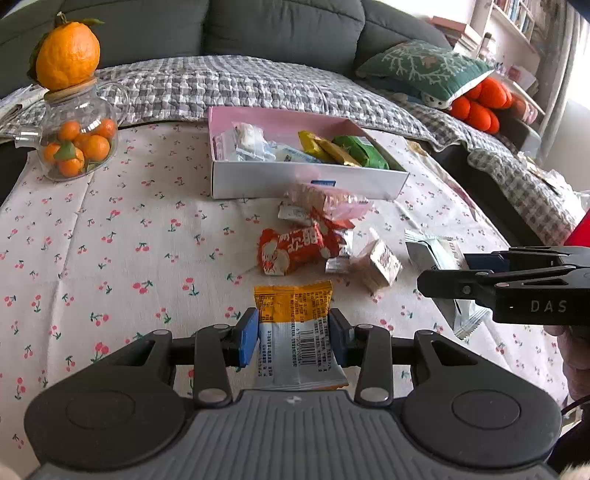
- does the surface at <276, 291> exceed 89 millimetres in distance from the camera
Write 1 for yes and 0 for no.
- 1
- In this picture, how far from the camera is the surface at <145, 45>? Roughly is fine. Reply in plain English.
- The surface at <145, 45> sits 595 millimetres from the camera.
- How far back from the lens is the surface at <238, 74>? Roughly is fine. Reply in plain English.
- The z-distance from the camera to the surface at <238, 74> is 463 millimetres.
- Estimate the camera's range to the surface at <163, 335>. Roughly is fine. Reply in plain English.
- The surface at <163, 335> lies at roughly 89 millimetres from the camera.
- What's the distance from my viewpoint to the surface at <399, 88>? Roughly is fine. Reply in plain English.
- The surface at <399, 88> appears at a camera distance of 761 millimetres.
